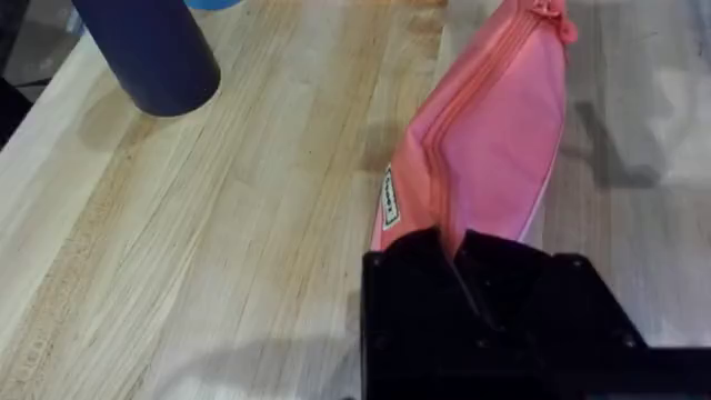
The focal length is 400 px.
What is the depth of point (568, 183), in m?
0.292
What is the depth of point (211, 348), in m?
0.247
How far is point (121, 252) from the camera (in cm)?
27.5
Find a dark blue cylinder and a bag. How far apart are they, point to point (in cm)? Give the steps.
Dark blue cylinder: at (147, 33), depth ≈ 26.8 cm
Bag: at (468, 173), depth ≈ 21.9 cm
Offset across the image ≈ 22.1 cm
Depth offset = 26.8 − 21.9 = 4.9 cm
Straight-line distance = √(offset across the image² + depth offset²) = √(22.1² + 4.9²) = 22.6 cm
